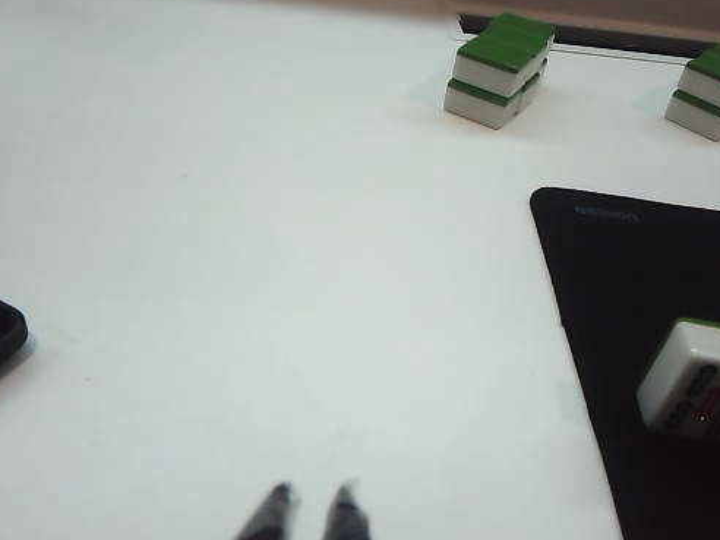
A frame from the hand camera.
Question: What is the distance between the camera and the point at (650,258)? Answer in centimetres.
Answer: Around 35.3 cm

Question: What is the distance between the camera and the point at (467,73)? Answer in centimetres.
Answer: Around 44.4 cm

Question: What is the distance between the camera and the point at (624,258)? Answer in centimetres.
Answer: Around 35.1 cm

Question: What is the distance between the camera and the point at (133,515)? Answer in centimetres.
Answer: Around 21.9 cm

